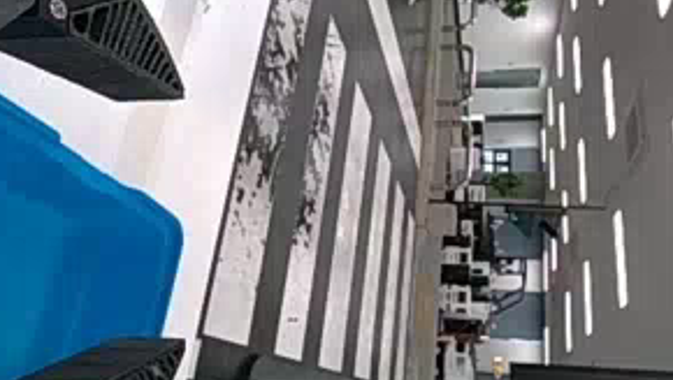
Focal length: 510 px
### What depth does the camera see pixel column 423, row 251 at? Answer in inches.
291.7 in.

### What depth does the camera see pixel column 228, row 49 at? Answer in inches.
28.2 in.

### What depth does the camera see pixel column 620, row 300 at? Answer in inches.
245.5 in.

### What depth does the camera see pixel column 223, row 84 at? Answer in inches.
27.8 in.

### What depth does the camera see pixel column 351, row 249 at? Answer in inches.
159.0 in.

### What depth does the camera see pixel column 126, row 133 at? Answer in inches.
20.7 in.

